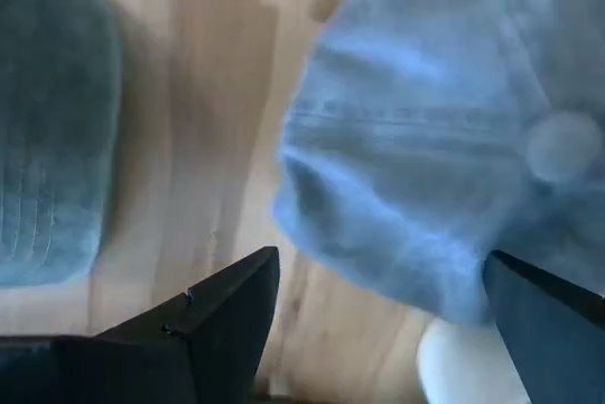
Operator: With left and right reversed by mistake, which of the round fabric button at [565, 135] or the grey hat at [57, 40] would be picked as 'the one on the right'?
Robot: the grey hat
Operator: Zoomed in at the bottom of this image and scrolling up, which of the round fabric button at [565, 135] or the grey hat comes into view first?
Robot: the round fabric button
Operator: Compared with the left side of the image, does the right side show less or more of the grey hat?
Robot: less
Operator: Quick one, camera's view: which side of the round fabric button at [565, 135] is closer to the gripper, right or left?
Robot: left
